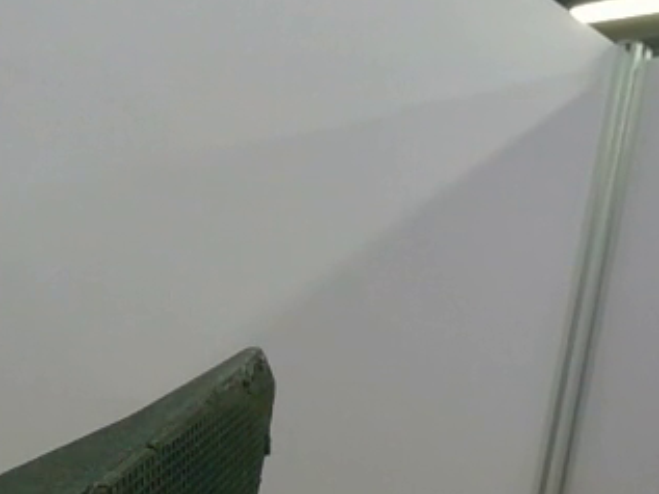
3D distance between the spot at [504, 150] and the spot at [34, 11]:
47 centimeters.
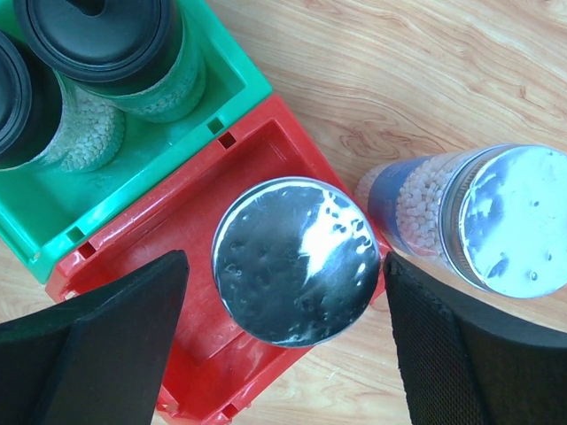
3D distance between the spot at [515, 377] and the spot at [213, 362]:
24 centimeters.
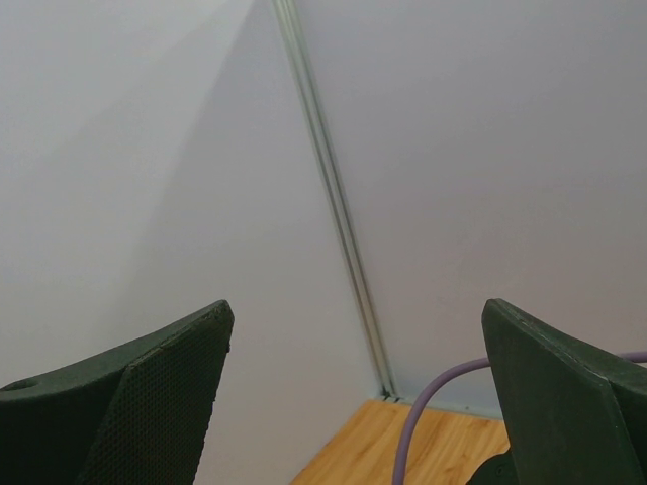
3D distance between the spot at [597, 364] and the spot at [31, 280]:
61 centimeters.
